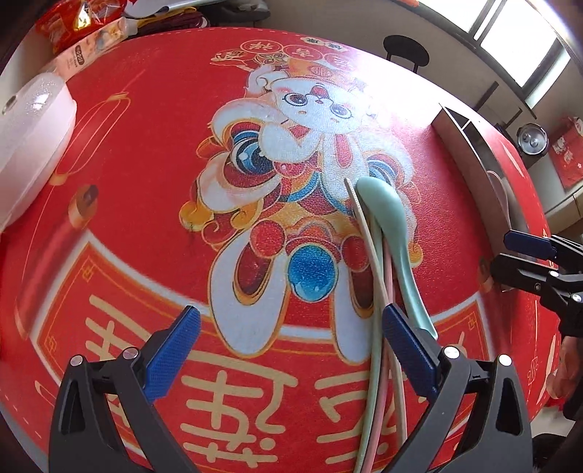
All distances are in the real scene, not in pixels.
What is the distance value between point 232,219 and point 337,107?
18.7 cm

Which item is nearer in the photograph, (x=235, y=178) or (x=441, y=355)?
(x=441, y=355)

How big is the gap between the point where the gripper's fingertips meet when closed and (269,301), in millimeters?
16

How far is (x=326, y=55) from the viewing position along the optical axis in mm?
295

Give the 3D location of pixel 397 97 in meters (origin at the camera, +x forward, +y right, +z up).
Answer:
(0.278, 0.175, 0.236)

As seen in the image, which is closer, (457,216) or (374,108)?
(457,216)

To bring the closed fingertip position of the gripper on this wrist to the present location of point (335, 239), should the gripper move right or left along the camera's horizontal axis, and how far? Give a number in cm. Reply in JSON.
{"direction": "right", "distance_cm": 3.4}

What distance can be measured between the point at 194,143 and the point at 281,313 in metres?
0.161

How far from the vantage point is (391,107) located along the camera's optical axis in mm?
257

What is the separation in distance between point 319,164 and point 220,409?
203mm

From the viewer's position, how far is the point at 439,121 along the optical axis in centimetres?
24.8

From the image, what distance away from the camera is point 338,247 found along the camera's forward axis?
160 millimetres

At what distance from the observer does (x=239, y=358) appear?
0.123 meters

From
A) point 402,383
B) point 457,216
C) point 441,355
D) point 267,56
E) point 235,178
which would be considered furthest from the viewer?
point 267,56

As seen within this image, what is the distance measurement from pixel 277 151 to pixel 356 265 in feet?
0.378

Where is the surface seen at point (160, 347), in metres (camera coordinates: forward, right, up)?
(0.074, -0.053, -0.043)

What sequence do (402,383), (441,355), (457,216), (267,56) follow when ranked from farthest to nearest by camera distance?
(267,56)
(457,216)
(402,383)
(441,355)

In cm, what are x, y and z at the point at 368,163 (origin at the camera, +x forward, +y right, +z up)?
(19.9, 7.6, 7.6)

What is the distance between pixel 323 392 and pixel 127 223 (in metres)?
0.185

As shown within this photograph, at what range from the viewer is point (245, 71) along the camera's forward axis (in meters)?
0.233

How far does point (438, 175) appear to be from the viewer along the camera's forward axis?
0.218 meters

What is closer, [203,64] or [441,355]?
[441,355]

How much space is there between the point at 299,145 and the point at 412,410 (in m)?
0.250

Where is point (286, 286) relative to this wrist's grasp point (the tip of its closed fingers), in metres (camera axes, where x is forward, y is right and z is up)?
(0.014, -0.002, 0.006)

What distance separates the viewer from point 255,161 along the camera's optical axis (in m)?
0.176

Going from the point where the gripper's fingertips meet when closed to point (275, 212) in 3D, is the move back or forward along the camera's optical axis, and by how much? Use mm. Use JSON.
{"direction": "forward", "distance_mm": 32}

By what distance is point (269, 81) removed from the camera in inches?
8.99
